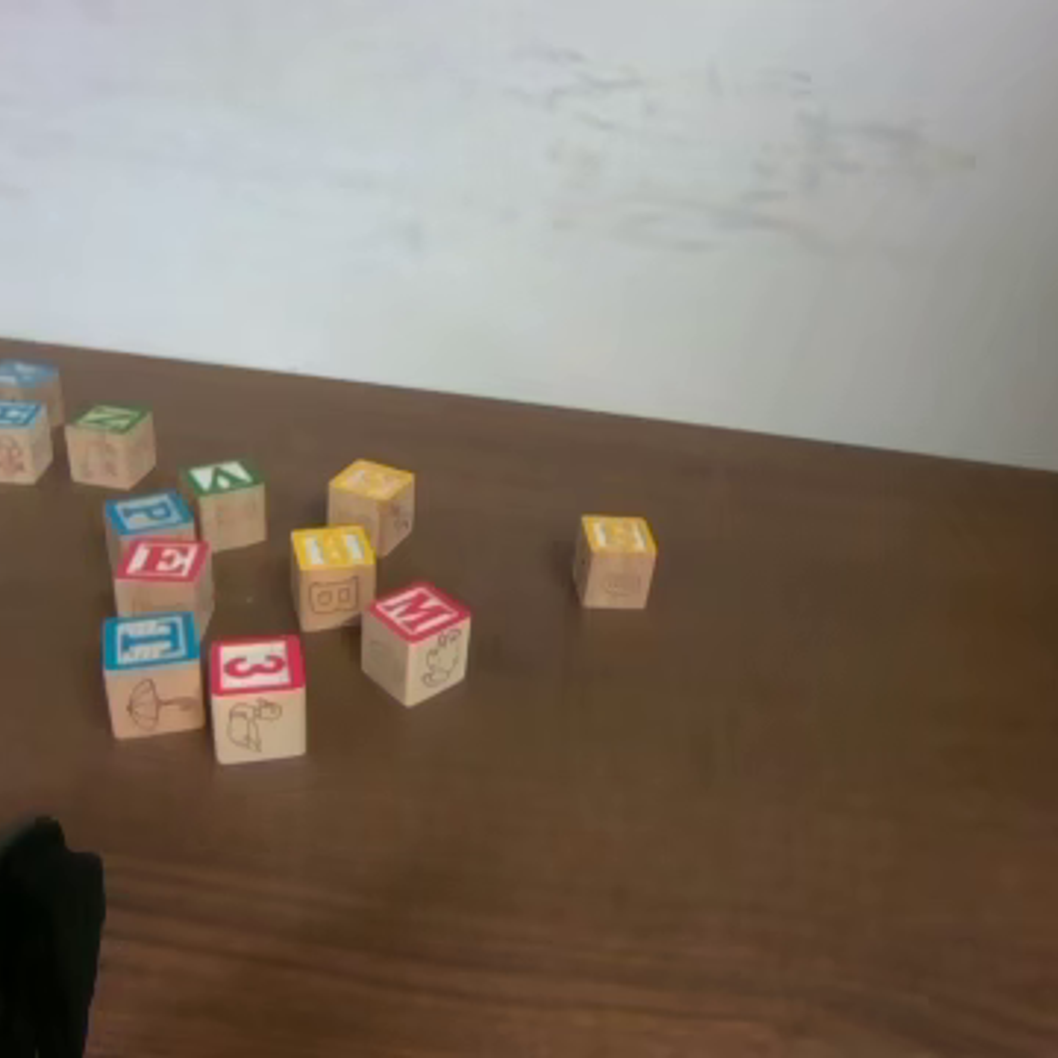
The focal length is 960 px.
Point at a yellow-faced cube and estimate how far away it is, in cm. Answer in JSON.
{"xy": [371, 489], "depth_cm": 43.9}
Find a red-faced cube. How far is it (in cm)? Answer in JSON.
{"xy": [163, 574], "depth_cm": 36.4}
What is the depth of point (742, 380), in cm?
61.4
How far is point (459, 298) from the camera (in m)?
0.591
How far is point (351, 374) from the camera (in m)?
0.620
